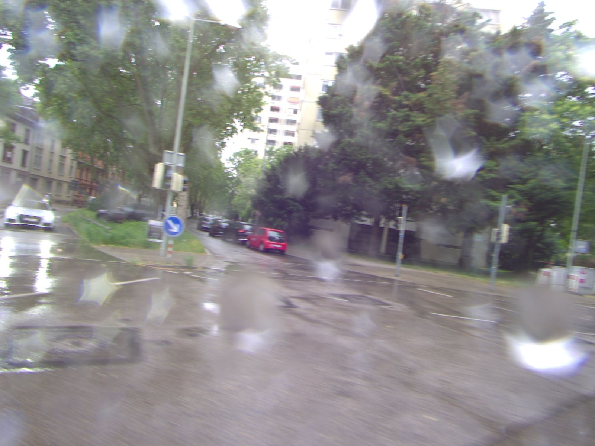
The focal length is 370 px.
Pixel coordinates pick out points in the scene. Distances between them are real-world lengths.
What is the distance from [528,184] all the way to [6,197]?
206ft

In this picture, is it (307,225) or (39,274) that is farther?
(307,225)

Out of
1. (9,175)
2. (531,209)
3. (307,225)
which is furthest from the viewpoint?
(9,175)

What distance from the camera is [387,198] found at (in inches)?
902

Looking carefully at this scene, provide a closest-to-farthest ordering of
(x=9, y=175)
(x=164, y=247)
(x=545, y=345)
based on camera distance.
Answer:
(x=545, y=345) < (x=164, y=247) < (x=9, y=175)

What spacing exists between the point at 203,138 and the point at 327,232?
1468cm

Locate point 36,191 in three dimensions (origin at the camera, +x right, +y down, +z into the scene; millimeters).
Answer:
(-41955, -4813, 59568)

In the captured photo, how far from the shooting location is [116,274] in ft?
34.4

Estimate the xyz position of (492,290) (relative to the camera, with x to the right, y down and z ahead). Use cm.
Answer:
(918, 304, 1707)

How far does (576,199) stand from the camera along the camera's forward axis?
70.7 ft

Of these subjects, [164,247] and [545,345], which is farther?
[164,247]

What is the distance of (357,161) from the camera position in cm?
2395

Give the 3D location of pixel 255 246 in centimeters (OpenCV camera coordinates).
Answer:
(-270, 146, 2366)

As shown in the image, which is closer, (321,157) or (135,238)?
(135,238)

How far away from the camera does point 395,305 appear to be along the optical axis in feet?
30.3

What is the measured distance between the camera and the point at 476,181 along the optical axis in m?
22.7

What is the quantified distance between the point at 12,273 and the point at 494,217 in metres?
22.0

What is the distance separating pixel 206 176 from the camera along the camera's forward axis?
11410 mm

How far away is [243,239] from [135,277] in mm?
15822

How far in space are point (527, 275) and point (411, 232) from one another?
9157mm

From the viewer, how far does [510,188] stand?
2187cm

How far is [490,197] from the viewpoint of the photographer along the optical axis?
20.8 metres

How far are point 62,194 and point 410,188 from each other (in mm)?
68194
